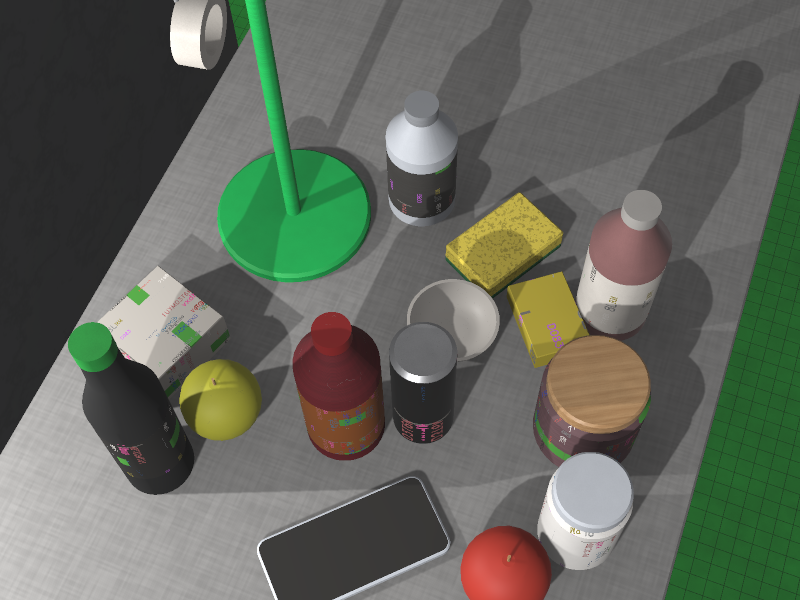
Between the jar @ x=585, y=510 and the bottle @ x=421, y=161, the one lying at greater depth is the bottle.
The camera is separated from the spot at pixel x=373, y=449 by 97.1 cm.
As for the sponge @ x=504, y=245 and the spot at pixel x=352, y=398, the farther away is the sponge @ x=504, y=245.
The actual distance between the jar @ x=585, y=510 and the bottle @ x=421, y=161 is close to 34.2 cm.
The straight-line distance between the spot at pixel x=435, y=507 and the sponge @ x=504, y=245 is 25.2 cm.
The camera sees the spot at pixel x=564, y=383 at a depth of 88.5 cm.
Looking at the spot at pixel x=25, y=91 and the spot at pixel x=185, y=399, the one further back is the spot at pixel x=25, y=91.
